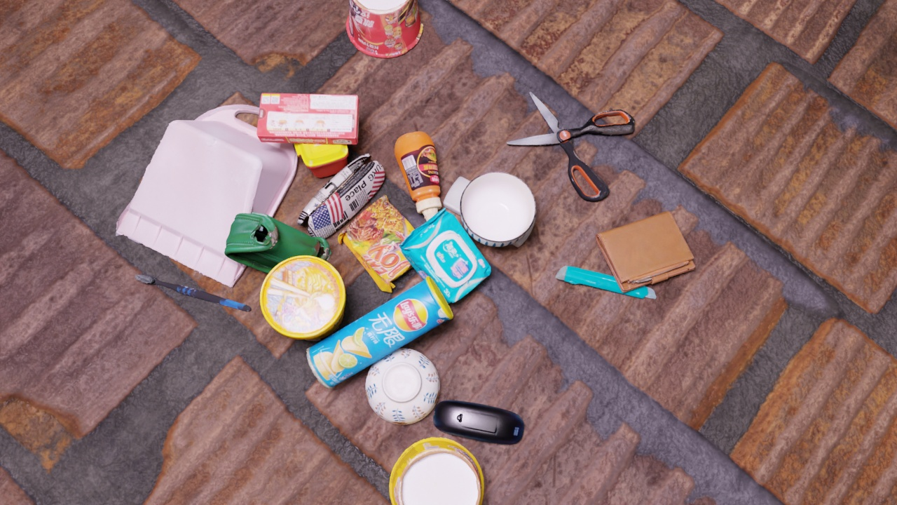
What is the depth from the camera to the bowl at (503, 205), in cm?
100.3
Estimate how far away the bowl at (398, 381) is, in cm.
94.8
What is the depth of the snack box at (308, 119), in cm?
99.8
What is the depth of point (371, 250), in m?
0.998
